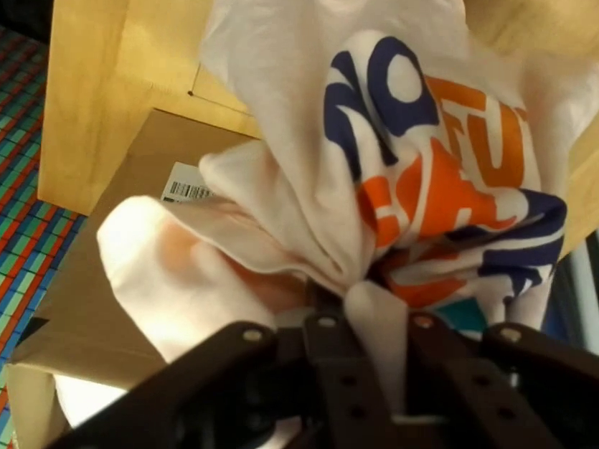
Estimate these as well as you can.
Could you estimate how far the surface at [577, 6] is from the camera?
roughly 456 millimetres

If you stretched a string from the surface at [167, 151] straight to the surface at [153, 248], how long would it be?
roughly 345 millimetres

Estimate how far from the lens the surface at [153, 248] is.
roughly 164 millimetres

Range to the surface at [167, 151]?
roughly 491 millimetres

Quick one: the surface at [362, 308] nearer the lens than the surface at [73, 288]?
yes

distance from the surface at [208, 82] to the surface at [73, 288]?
roughly 267 millimetres

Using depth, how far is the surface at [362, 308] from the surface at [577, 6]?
roughly 430 millimetres

